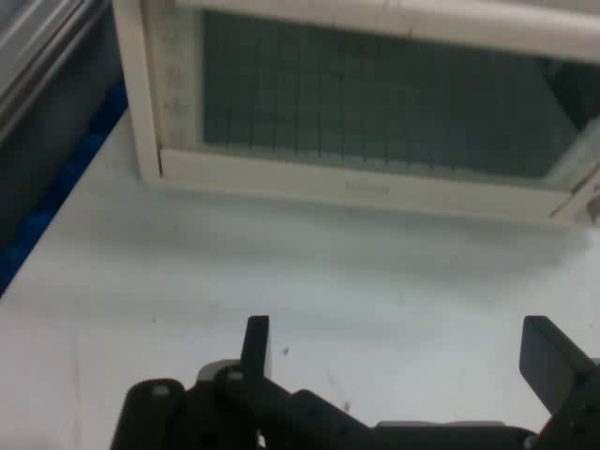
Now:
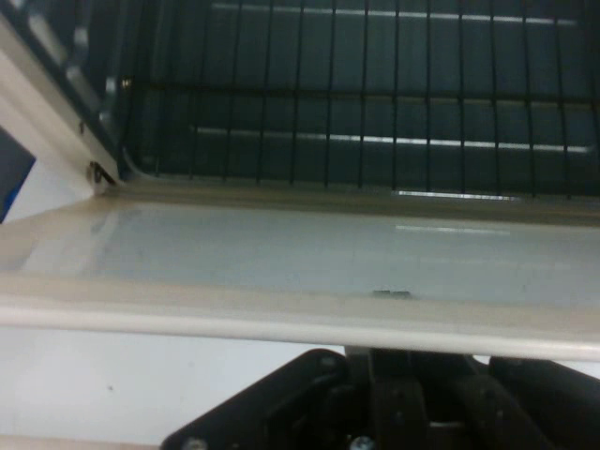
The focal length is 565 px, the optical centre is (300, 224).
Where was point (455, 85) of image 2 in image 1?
[401, 119]
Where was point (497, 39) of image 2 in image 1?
[426, 94]
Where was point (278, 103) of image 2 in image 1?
[283, 121]
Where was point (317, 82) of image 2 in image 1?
[309, 110]
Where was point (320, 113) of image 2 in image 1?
[311, 130]
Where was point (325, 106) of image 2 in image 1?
[315, 125]
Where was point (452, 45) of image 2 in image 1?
[398, 95]
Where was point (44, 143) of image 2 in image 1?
[151, 104]
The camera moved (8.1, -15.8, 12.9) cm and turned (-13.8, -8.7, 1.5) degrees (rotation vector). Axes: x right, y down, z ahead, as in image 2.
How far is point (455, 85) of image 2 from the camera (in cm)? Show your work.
Same point in image 1: (401, 119)
Lens distortion: small
Corrected for the turn = (401, 119) rotated by (13.8, 8.7, -1.5) degrees = (500, -44)
Disparity in y = -44 - 85 = -129 px
Pixels from centre = -44 - 224 = -268 px
Depth = (focal length * move down - pixels from centre * move ahead) / disparity = (565 * (-15.8) - (-268) * 12.9) / (-129) = (-8927 - (-3457.2)) / (-129) = -5469.8 / (-129) = 42.4 cm
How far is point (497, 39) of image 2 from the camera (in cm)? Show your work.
Same point in image 1: (426, 94)
Lens distortion: small
Corrected for the turn = (426, 94) rotated by (13.8, 8.7, -1.5) degrees = (531, -77)
Disparity in y = -77 - 39 = -116 px
Pixels from centre = -77 - 224 = -301 px
Depth = (focal length * move down - pixels from centre * move ahead) / disparity = (565 * (-15.8) - (-301) * 12.9) / (-116) = (-8927 - (-3882.9)) / (-116) = -5044.1 / (-116) = 43.5 cm
